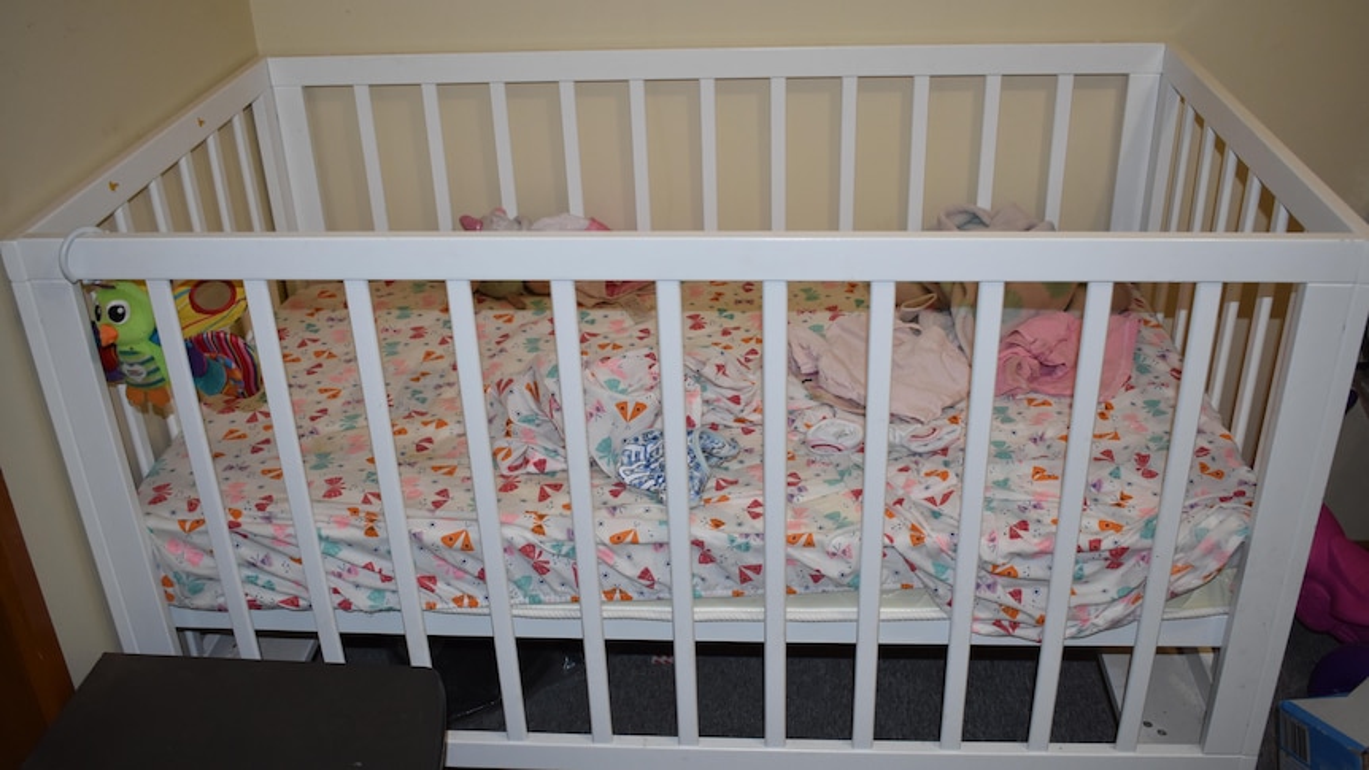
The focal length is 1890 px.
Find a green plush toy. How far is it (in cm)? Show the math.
Position in the image: (134, 343)
Edge pixels: (113, 283), (159, 415)
Apparent span = √((159 - 113)² + (415 - 283)²) = 140 px
Physical span ≈ 14.8 cm
Depth = focal length × physical span / apparent span = 1890 × 14.8 / 140 = 199.8 cm
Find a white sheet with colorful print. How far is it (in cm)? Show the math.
Position in the image: (640, 513)
Edge pixels: (164, 458), (1244, 497)
Apparent span = √((1244 - 164)² + (497 - 458)²) = 1081 px
Physical span ≈ 122.4 cm
Depth = focal length × physical span / apparent span = 1890 × 122.4 / 1081 = 214.0 cm
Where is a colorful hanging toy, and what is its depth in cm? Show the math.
Position in the image: (197, 331)
Edge pixels: (94, 329), (254, 353)
Apparent span = √((254 - 94)² + (353 - 329)²) = 162 px
Physical span ≈ 17.5 cm
Depth = focal length × physical span / apparent span = 1890 × 17.5 / 162 = 204.2 cm
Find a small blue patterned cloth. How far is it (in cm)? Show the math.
Position in the image: (653, 461)
Edge pixels: (618, 467), (739, 450)
Apparent span = √((739 - 618)² + (467 - 450)²) = 122 px
Physical span ≈ 13.8 cm
Depth = focal length × physical span / apparent span = 1890 × 13.8 / 122 = 213.8 cm
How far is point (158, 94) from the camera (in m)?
2.33
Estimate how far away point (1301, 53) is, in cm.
257.8
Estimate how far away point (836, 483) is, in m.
2.14
